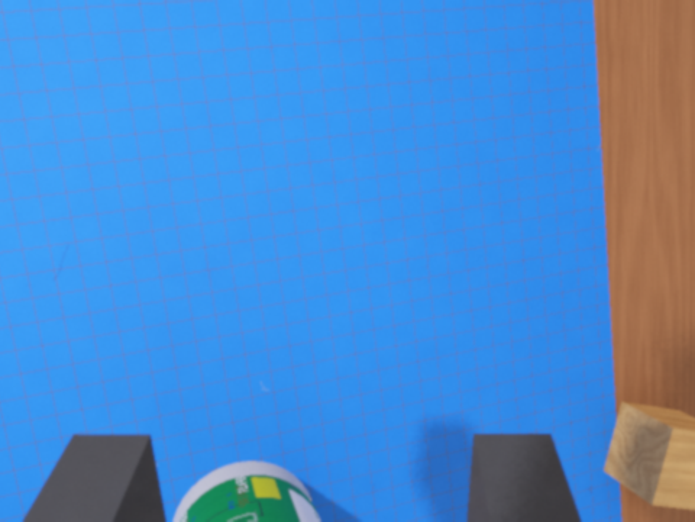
Guess how far point (385, 61) is from the lens.
[A] 0.062 metres
[B] 0.317 metres
[C] 0.184 metres
[D] 0.106 metres
Answer:
[B] 0.317 metres
If you measured straight from point (385, 61) to the cube seen at (669, 457) with a ruler, what would you get?
[A] 0.240 metres
[B] 0.118 metres
Answer:
[A] 0.240 metres
Who is nearer to the camera, point (126, 55) or the cube seen at (669, 457)?
[A] point (126, 55)
[B] the cube seen at (669, 457)
Answer:
[A] point (126, 55)
Is point (196, 416) less than 0.7 metres away from where the picture was taken?
[A] No
[B] Yes
Answer:
[B] Yes
distance from camera to point (81, 87)?
[A] 0.544 metres
[B] 0.287 metres
Answer:
[B] 0.287 metres
Estimate the distance from the camera to point (201, 429).
[A] 0.319 metres
[B] 0.208 metres
Answer:
[A] 0.319 metres
Give the depth of point (367, 434) relative to the camera.
[A] 0.340 metres
[B] 0.487 metres
Answer:
[A] 0.340 metres
